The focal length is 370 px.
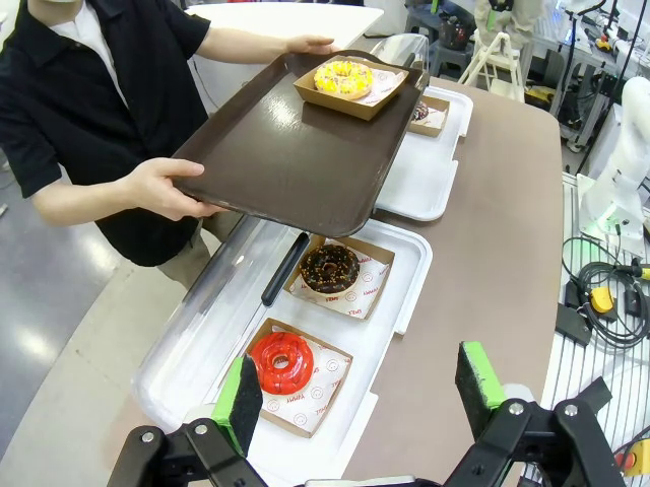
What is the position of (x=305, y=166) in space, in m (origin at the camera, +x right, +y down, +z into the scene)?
(-0.017, -0.116, 0.496)

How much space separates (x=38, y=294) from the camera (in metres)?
1.628

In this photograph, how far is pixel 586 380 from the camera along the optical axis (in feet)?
2.086

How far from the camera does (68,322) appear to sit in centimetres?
154.7

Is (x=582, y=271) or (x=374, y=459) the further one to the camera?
(x=582, y=271)

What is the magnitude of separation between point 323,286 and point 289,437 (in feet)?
0.785

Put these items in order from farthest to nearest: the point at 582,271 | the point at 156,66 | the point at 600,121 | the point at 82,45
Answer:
the point at 600,121, the point at 582,271, the point at 156,66, the point at 82,45

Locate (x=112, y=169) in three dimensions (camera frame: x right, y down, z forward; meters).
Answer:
(-0.334, -0.132, 0.527)

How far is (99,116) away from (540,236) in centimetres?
85.7

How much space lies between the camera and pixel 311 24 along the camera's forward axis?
1337 millimetres

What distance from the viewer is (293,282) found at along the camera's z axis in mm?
594

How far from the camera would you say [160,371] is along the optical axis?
0.502 meters

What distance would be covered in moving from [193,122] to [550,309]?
75.9 centimetres

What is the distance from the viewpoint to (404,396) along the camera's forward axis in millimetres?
498

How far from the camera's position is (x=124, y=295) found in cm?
164.9

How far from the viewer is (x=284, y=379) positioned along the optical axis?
48.7 centimetres

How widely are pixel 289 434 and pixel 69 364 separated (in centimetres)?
151.5

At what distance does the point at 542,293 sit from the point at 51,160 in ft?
2.863

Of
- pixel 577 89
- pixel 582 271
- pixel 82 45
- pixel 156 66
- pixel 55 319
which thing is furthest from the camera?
pixel 577 89

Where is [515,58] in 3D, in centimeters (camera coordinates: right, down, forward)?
(120.0, -117.2, 180.3)

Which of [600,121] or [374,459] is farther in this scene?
[600,121]

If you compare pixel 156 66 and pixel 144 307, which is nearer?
pixel 156 66

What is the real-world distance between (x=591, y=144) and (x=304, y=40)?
259.5 centimetres
